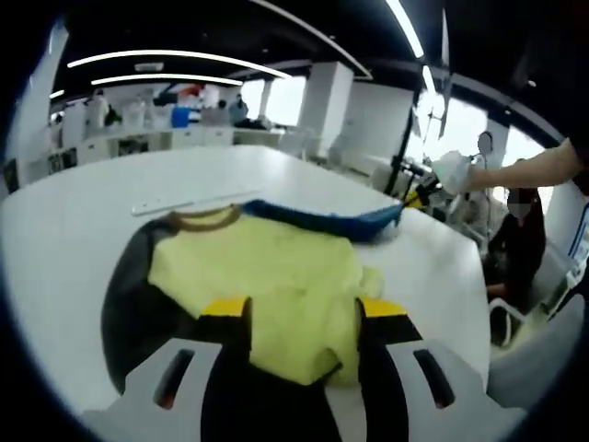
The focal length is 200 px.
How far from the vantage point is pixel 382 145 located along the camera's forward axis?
3974 mm

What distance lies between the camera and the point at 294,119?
15.106ft

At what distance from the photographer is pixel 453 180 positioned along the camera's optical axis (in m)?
0.264

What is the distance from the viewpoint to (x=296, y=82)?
4.365 metres

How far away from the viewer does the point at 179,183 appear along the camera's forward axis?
407mm

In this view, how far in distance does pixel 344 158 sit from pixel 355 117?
1.278 metres

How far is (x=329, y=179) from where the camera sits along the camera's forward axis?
0.707 m

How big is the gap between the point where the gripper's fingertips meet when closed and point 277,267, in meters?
0.114

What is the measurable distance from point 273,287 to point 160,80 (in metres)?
6.703

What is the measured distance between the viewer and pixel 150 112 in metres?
1.403

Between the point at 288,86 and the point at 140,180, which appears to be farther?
the point at 288,86

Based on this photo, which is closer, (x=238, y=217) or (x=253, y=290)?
(x=253, y=290)

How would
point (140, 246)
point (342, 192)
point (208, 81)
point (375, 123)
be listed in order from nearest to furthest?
point (140, 246)
point (342, 192)
point (375, 123)
point (208, 81)

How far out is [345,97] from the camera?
3.788 meters

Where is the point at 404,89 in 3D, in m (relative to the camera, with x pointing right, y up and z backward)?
(2.323, 2.889, -3.296)

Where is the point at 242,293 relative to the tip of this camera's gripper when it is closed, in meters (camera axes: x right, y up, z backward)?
(-0.057, -0.025, -0.054)

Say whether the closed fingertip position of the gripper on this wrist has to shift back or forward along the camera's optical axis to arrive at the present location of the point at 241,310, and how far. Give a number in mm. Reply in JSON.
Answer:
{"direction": "back", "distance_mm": 34}

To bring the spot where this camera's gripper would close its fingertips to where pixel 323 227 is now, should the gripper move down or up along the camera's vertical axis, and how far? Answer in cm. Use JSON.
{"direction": "up", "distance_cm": 3.2}

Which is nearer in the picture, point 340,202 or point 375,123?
point 340,202

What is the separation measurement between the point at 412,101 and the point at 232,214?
0.899 m

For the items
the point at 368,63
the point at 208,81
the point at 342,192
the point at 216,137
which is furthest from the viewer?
the point at 208,81

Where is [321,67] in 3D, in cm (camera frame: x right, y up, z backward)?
(43.1, 330.1, -339.0)

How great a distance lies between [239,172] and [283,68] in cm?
518.9

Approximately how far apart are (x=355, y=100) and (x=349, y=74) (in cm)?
73.9

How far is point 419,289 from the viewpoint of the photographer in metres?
0.245

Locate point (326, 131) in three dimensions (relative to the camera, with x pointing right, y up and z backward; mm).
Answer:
(512, 1823, -3862)

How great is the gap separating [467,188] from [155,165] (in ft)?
2.735
